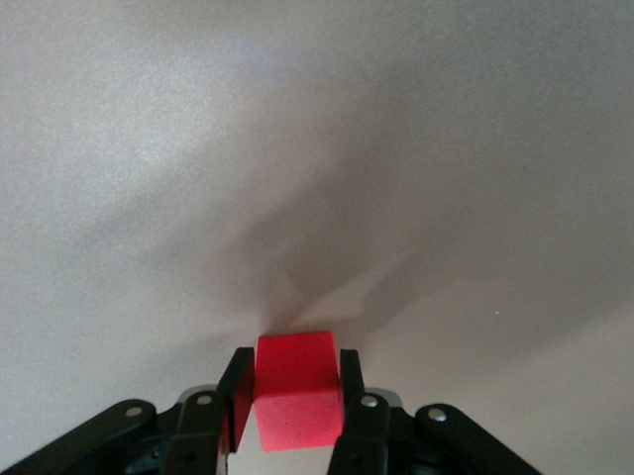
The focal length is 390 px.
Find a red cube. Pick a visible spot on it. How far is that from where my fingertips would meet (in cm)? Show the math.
Where the fingertips would meet: at (296, 386), depth ≈ 16.4 cm
Red cube: at (295, 391), depth ≈ 14.8 cm
Ahead = object depth - fingertip depth = 14.8 - 16.4 = -1.6 cm
Right of the fingertips ≈ 0.1 cm
Down from the fingertips ≈ -0.4 cm
Straight-line distance = √(ahead² + right² + down²) = √((-1.6)² + 0.1² + (-0.4)²) = 1.7 cm
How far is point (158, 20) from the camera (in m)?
0.121
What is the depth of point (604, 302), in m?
0.186
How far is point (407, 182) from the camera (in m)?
0.152
